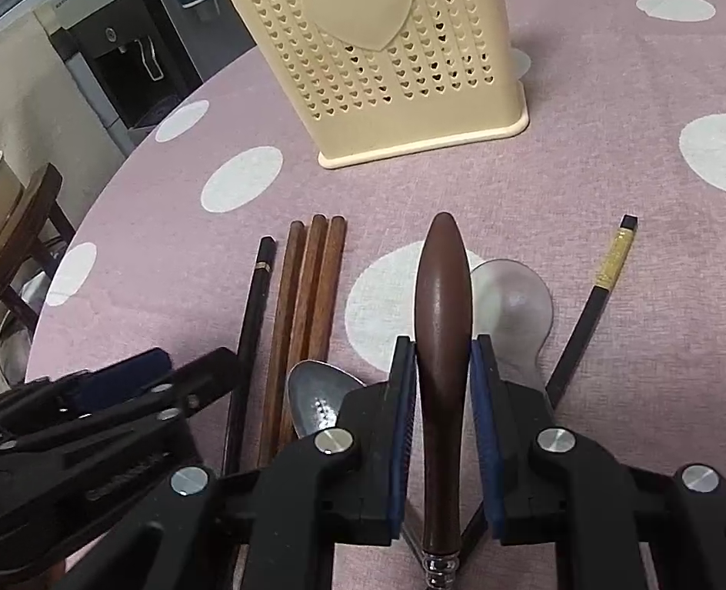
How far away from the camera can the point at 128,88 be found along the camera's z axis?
3.094ft

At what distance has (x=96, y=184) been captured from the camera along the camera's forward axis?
101.0 cm

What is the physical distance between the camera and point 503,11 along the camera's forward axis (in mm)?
193

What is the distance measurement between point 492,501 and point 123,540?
2.31 inches

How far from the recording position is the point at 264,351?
226mm

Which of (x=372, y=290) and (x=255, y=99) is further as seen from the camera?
(x=255, y=99)

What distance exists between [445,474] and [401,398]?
3.3 centimetres

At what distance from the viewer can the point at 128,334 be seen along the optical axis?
0.910 ft

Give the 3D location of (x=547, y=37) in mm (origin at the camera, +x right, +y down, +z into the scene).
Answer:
(137, -196, 303)

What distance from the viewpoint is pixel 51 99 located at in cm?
85.3

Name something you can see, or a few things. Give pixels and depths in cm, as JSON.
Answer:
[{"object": "brown-handled spoon", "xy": [440, 317], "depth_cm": 11.6}]

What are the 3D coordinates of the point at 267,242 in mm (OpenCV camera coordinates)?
(-56, -29, 270)

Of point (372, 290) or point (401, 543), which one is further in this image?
point (372, 290)

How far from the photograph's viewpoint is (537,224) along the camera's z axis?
206 mm

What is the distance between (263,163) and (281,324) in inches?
6.23

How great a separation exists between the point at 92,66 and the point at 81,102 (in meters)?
0.091

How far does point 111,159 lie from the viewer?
1036 millimetres
